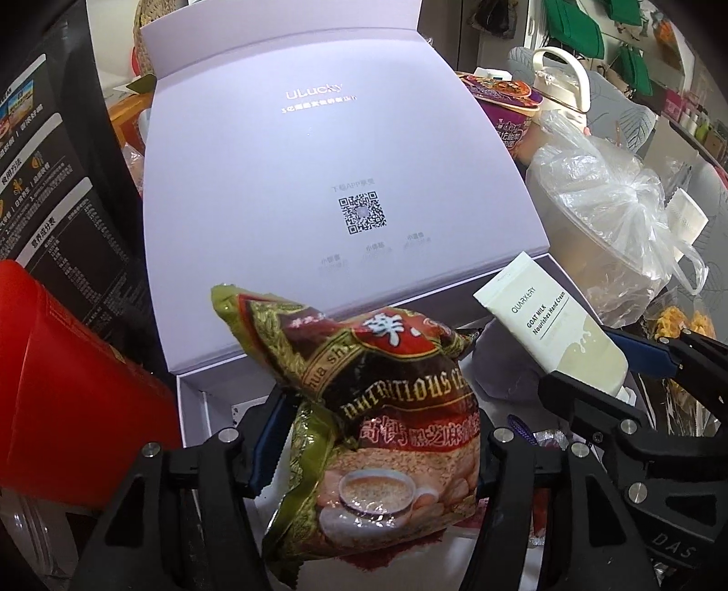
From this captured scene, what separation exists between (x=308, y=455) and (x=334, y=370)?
3.4cm

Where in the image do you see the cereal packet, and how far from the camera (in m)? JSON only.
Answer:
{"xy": [391, 432], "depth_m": 0.064}

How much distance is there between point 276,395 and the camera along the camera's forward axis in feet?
0.305

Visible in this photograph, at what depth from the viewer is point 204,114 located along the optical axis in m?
0.118

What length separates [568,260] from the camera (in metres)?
0.146

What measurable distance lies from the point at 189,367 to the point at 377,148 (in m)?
0.143

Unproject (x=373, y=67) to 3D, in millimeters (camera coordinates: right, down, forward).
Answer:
(8, -161, 136)

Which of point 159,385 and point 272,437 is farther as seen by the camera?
point 159,385

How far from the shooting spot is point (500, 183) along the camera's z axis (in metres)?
0.140

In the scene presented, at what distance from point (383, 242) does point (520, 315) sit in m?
0.071

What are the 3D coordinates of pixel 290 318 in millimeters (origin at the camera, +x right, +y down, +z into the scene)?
(-18, 3, 67)

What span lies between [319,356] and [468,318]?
0.130m

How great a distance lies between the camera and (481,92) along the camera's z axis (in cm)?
21.9

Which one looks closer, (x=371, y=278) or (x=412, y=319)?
(x=412, y=319)

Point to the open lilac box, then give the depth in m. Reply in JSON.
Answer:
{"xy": [346, 191], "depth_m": 0.125}

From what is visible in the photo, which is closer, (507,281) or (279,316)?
(279,316)

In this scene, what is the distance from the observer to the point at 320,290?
120mm

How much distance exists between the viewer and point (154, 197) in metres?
0.111

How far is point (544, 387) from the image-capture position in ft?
0.323
